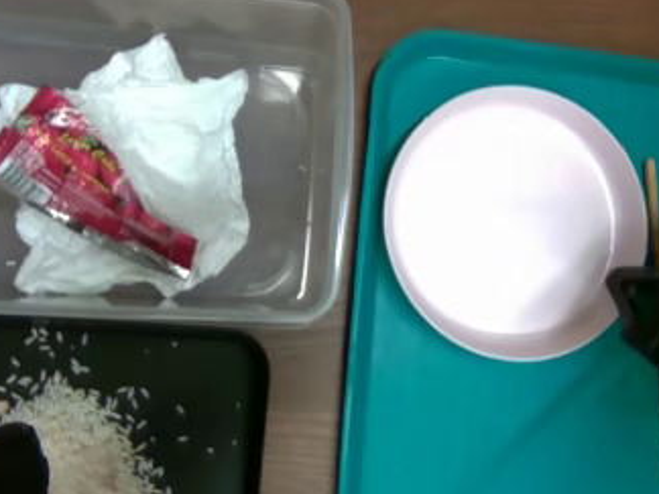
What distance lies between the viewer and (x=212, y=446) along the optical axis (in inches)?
16.82

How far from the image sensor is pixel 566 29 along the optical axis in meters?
0.485

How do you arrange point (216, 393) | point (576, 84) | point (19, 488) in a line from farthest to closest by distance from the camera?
point (576, 84) → point (216, 393) → point (19, 488)

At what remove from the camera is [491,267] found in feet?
1.493

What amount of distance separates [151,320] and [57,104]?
14.3 cm

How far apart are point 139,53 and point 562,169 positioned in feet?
0.979

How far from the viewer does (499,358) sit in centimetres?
43.9

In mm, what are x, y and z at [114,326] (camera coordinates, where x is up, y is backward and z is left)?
(-50, -427, 135)

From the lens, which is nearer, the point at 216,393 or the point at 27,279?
the point at 27,279

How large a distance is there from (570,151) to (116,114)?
12.29 inches

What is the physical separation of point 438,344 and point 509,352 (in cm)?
4.8

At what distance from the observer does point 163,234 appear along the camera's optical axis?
38.3cm

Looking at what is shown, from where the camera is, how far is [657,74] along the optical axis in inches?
18.71

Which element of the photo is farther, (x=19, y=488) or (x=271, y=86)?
(x=271, y=86)

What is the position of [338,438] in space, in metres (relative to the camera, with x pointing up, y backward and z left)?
(-0.125, -0.438, -0.006)

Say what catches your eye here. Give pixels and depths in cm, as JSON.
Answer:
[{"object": "napkin", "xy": [149, 145], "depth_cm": 42.3}, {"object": "rice", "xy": [88, 468], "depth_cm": 41.5}]

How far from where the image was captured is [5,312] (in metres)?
0.379

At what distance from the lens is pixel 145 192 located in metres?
0.413
